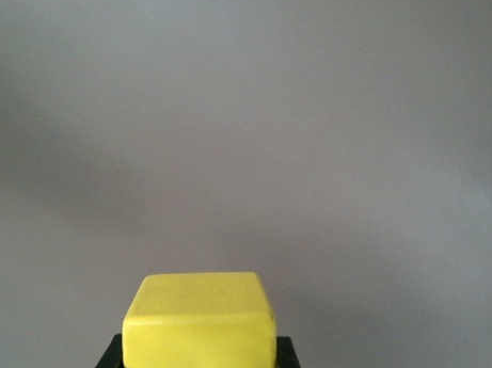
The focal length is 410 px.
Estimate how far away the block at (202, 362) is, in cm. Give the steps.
Actual size ~ 4.9 cm
Edges: (124, 367), (275, 359)
Size in pixels = sqrt((275 - 124)**2 + (367 - 359)**2) = 151 px
Depth = focal length * actual size / size in pixels = 410 * 4.9 / 151 = 13.3 cm
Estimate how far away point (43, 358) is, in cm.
38.7
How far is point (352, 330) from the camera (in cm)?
35.7
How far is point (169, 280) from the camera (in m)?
0.18
